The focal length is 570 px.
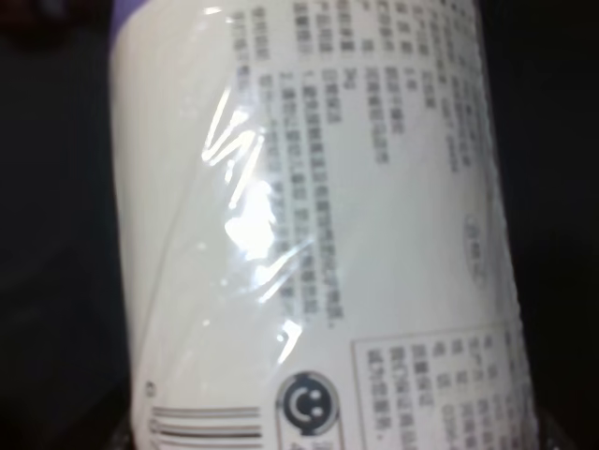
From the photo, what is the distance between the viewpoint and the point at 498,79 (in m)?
0.290

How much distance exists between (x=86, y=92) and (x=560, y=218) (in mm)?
248

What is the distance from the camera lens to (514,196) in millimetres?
285

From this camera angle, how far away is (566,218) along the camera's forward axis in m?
0.284

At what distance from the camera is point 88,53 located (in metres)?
0.298

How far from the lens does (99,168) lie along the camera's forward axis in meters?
0.295

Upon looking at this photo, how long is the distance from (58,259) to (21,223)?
2.7cm

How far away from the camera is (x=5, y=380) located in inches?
11.28

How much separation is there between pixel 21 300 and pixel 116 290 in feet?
0.155

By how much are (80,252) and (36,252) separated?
2.2 centimetres

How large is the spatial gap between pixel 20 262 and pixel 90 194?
48 millimetres

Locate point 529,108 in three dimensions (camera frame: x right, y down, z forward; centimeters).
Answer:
(11.4, -5.9, 28.8)

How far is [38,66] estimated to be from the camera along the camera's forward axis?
0.300 m

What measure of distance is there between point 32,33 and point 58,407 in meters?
0.190

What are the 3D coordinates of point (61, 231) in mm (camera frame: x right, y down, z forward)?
(-122, 2, 293)

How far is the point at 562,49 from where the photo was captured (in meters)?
0.289

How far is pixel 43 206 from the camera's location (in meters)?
0.294

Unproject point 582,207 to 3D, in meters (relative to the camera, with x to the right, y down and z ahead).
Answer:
(0.138, -0.009, 0.284)
